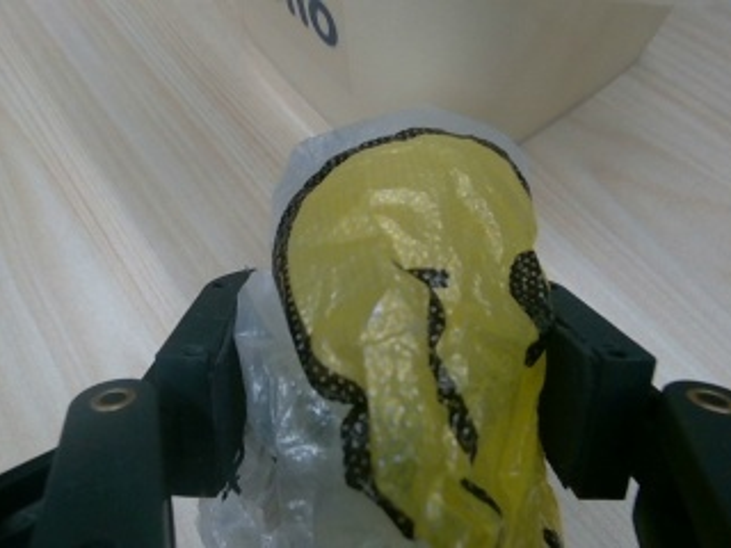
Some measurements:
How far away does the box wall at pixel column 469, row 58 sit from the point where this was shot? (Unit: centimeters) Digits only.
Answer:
13
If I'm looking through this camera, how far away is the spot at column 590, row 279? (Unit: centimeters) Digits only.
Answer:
17
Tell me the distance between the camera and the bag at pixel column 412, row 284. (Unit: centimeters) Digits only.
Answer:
7
